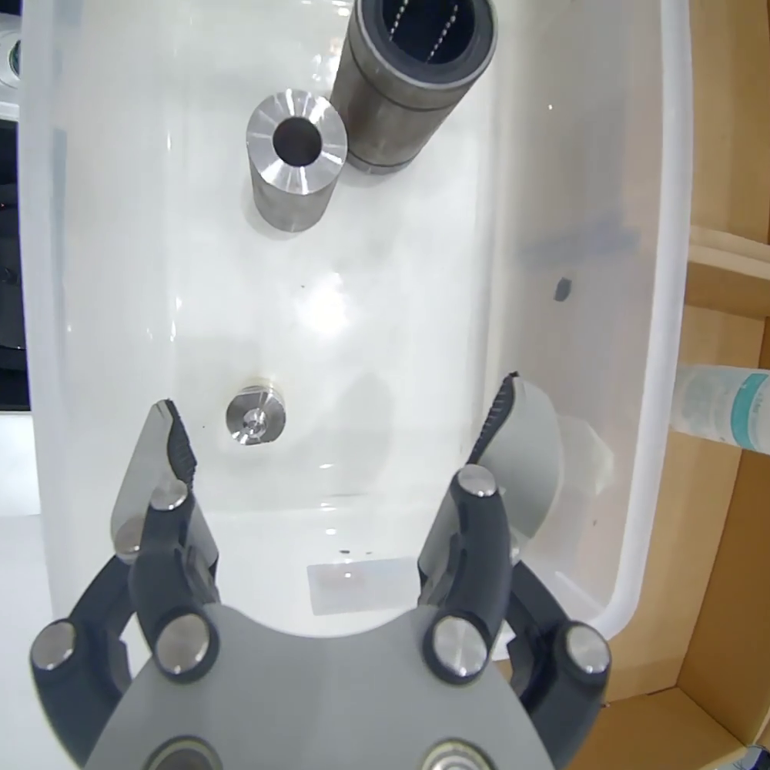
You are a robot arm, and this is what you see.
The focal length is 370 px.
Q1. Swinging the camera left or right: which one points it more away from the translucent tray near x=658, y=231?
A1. left

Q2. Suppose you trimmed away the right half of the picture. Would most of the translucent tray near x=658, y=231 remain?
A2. no

